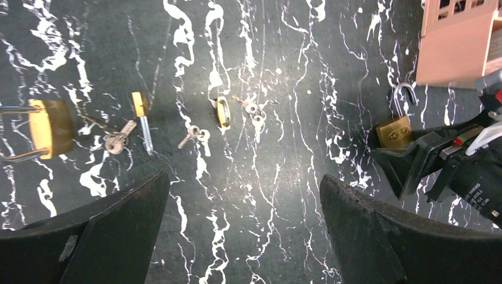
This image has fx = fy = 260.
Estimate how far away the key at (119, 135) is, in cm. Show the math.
Real size ≈ 4.1 cm
Endpoints: (110, 152), (128, 121)
Size in the image = √((128 − 110)² + (152 − 121)²) = 36 px
Depth = focal length × real size ÷ size in the image = 260 × 4.1 ÷ 36 = 29.6 cm
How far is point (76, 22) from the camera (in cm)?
27.1
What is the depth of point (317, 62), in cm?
32.9
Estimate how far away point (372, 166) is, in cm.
36.9
